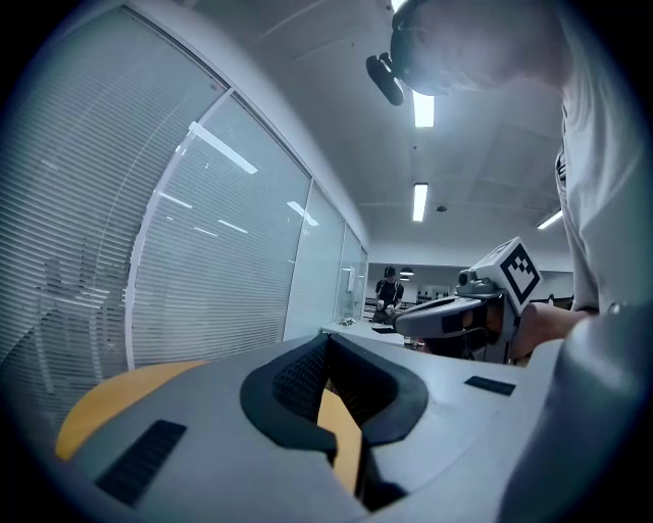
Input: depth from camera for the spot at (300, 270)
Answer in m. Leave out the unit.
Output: 1.54
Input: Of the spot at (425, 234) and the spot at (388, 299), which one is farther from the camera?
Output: spot at (425, 234)
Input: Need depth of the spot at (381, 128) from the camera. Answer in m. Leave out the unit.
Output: 1.95
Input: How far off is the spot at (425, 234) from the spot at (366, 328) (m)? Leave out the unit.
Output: 3.34
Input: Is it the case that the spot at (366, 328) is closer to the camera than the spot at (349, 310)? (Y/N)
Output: Y.
